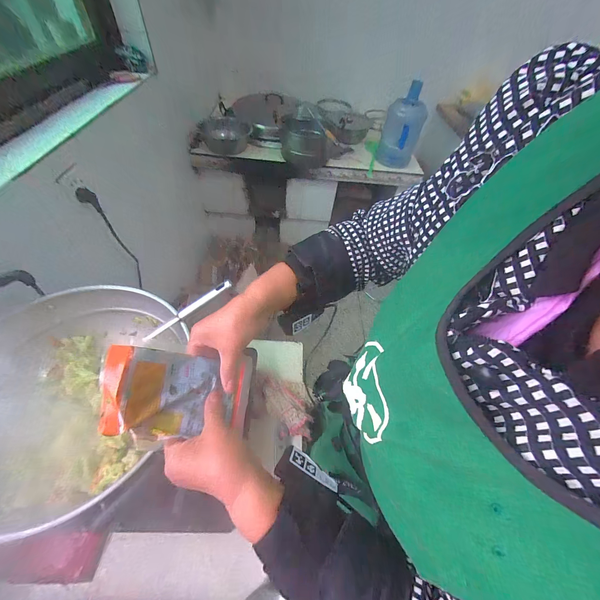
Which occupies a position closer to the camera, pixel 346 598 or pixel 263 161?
pixel 346 598

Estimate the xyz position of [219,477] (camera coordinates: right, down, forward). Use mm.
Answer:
(-77, 170, 258)

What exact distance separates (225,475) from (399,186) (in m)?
1.734

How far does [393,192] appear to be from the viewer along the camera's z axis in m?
1.670

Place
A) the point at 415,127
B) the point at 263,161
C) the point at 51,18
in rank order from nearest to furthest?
the point at 51,18 < the point at 415,127 < the point at 263,161

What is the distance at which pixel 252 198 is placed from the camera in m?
1.799

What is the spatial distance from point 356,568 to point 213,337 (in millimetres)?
251

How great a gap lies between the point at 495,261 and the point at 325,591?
0.280m

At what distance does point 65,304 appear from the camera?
0.527 m

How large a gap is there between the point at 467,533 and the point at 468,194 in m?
0.223

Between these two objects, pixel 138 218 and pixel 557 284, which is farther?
pixel 138 218

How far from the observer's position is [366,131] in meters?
1.659

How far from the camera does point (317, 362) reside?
0.625 metres

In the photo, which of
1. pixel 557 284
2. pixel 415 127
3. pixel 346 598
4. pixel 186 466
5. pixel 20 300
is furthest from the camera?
pixel 415 127

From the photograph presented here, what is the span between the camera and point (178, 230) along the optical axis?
1.865 m

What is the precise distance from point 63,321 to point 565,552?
71.6cm

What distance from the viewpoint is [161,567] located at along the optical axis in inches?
18.31

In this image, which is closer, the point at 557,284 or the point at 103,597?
the point at 557,284

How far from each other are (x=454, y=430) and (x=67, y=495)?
1.724ft

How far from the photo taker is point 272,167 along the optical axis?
161.1 cm

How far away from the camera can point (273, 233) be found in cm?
197.2

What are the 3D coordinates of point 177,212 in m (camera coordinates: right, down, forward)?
(-0.810, -0.577, 1.786)

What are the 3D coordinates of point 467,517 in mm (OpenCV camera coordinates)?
(94, 122, 151)
